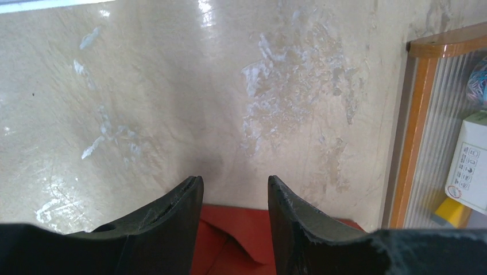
Question: How far sideways must you move the gripper to be aligned with the white box at (466, 188) in cm?
Answer: 27.8 right

Question: How far must you still advance to be level with the white box at (466, 188) in cm?
Answer: 7.5

